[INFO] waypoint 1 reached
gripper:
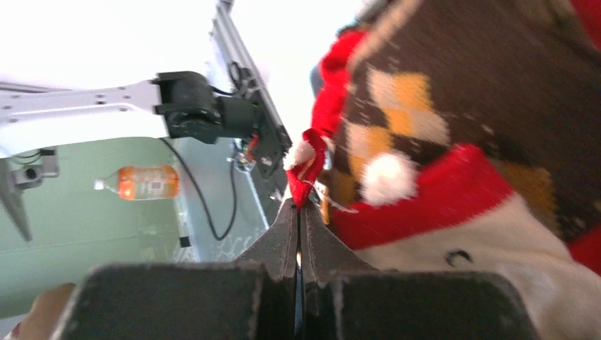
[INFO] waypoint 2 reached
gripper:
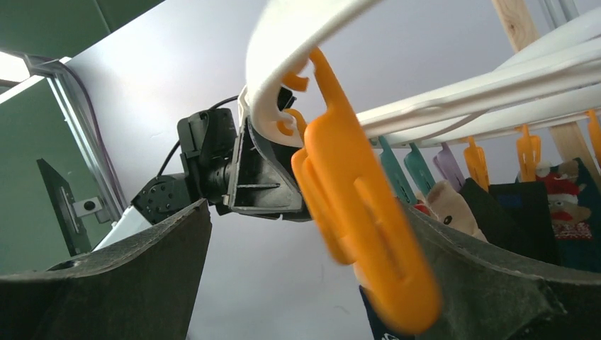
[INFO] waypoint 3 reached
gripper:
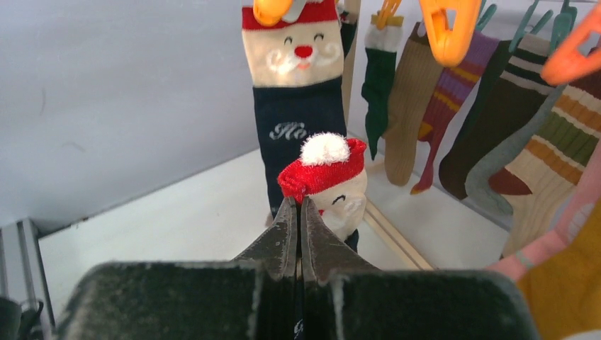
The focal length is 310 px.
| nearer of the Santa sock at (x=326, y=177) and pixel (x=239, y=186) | the Santa sock at (x=326, y=177) |
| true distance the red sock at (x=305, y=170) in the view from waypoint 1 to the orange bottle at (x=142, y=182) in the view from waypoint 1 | 808 millimeters |
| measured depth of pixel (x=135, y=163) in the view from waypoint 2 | 770 millimeters |
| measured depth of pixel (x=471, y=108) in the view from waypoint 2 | 128 millimeters |
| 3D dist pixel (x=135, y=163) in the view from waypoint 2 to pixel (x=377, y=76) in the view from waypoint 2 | 622 millimeters |
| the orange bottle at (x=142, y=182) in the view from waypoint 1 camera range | 814 millimeters |
